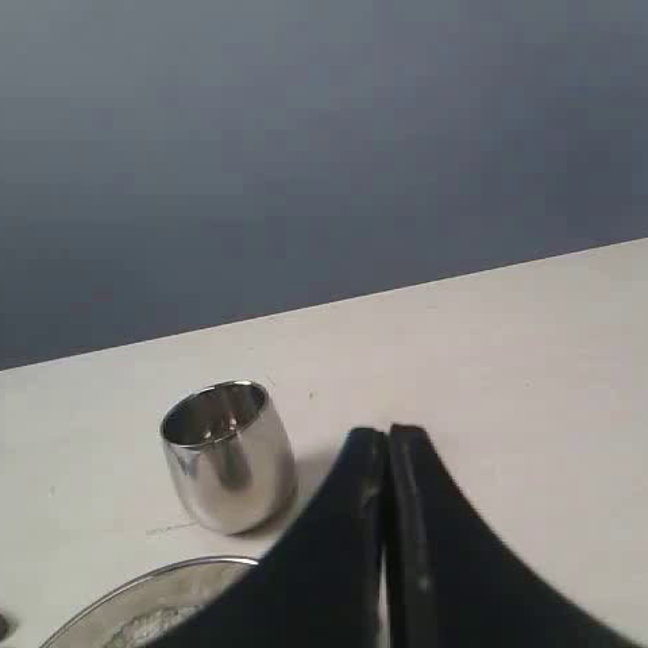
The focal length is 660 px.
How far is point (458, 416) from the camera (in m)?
0.482
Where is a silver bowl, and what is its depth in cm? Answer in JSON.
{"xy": [158, 600], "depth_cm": 30.8}
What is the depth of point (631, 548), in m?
0.353
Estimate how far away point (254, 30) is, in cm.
80.2
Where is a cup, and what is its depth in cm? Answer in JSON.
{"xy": [227, 451], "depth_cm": 38.3}
